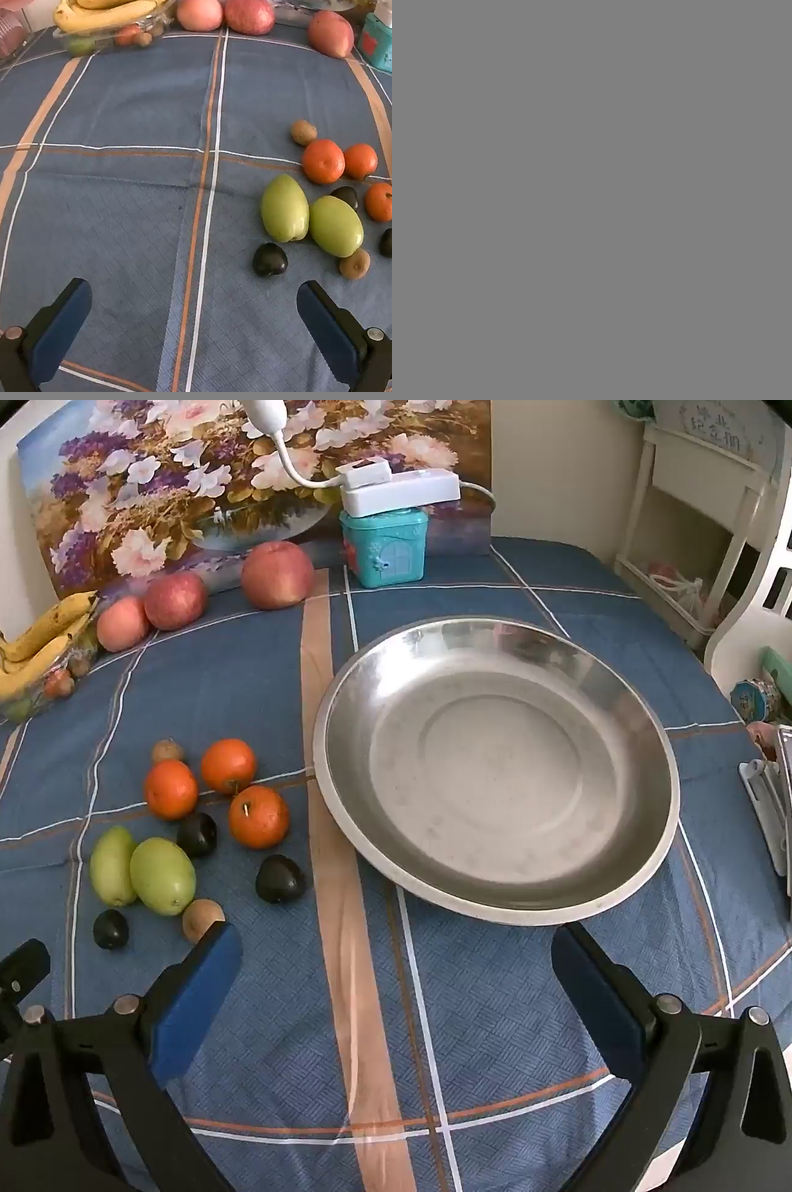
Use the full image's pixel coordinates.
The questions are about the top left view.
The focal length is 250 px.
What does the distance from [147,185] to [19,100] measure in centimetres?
28.7

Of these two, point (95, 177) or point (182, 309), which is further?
point (95, 177)

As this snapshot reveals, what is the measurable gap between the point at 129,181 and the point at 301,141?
16.6cm

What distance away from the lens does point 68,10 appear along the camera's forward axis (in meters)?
0.27

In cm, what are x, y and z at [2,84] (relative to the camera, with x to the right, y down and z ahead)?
(-36.9, -22.0, 33.3)

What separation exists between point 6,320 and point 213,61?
0.38 m

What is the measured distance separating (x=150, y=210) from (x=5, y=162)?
21.2cm

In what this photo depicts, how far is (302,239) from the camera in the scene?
0.19m

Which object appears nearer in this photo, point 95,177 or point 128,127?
point 95,177

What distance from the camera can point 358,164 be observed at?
0.19 metres

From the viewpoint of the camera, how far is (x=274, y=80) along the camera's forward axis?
268mm

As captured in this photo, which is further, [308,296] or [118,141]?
[118,141]

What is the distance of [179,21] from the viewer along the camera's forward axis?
32.7 centimetres

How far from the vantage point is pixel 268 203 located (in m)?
0.18

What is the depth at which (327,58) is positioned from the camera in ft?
0.96

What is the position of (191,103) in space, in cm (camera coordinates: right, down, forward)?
(-0.5, -10.0, 25.7)

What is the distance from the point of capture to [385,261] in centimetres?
17.3
